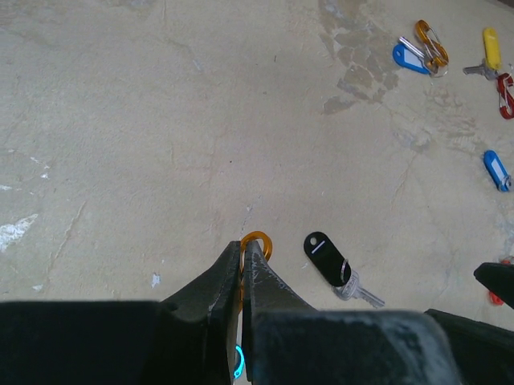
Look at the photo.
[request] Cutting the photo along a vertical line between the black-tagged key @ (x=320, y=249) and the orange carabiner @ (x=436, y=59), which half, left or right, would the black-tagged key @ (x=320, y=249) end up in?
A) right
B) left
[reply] B) left
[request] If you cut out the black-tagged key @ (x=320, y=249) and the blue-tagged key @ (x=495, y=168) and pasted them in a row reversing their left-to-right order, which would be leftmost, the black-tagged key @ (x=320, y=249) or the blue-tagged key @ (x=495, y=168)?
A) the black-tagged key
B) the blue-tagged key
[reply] B) the blue-tagged key
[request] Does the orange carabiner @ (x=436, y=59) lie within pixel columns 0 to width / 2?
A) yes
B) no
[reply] B) no
